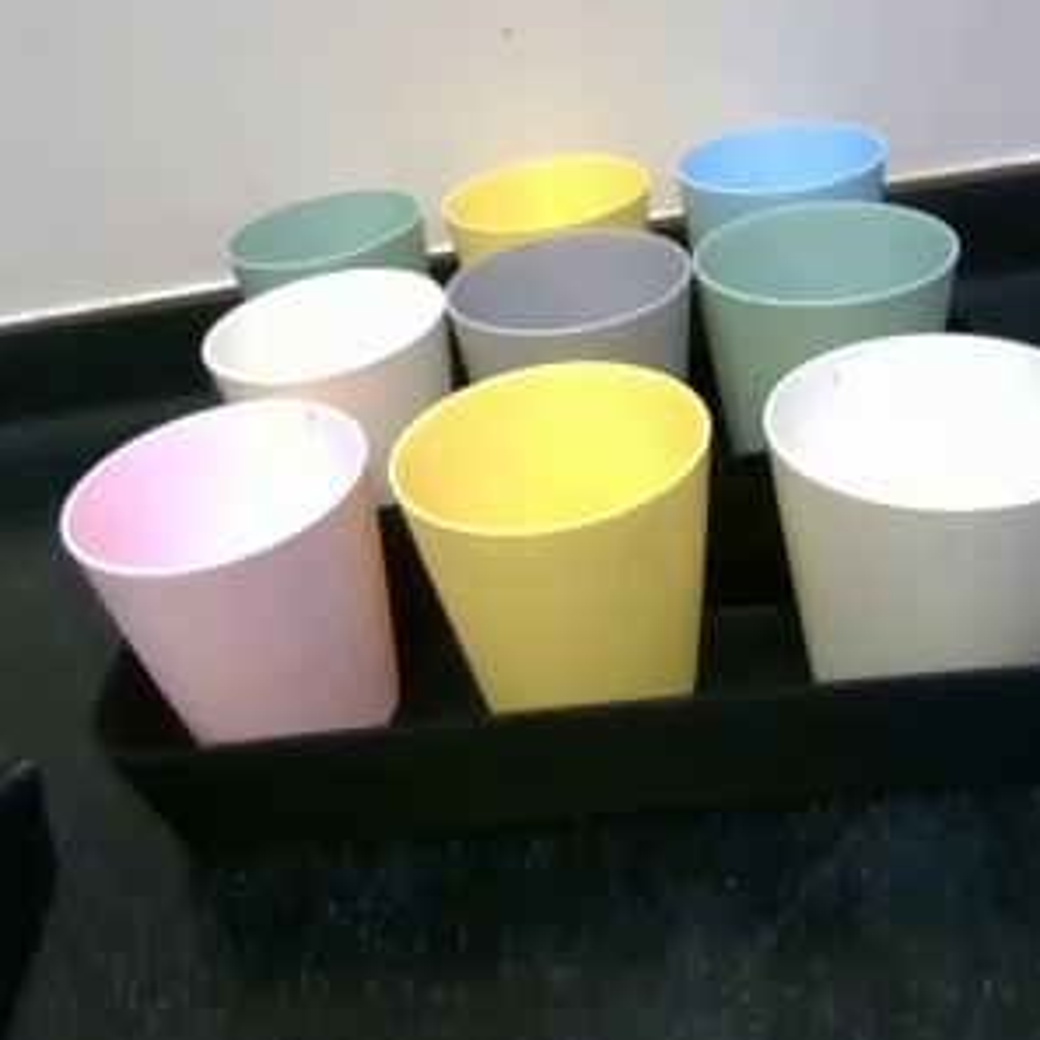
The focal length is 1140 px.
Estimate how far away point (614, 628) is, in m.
0.272
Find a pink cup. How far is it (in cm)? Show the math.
Pixel: (285, 646)
Opposite edges: (101, 592), (379, 554)
Apparent size = sqrt((379 - 101)^2 + (592 - 554)^2) = 281 px
Physical size ≈ 6.9 cm
Distance = focal length * physical size / apparent size = 1140 * 6.9 / 281 = 28.0 cm
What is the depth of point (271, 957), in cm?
26.9
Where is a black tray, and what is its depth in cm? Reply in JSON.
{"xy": [768, 737], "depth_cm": 27.3}
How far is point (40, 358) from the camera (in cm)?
52.2
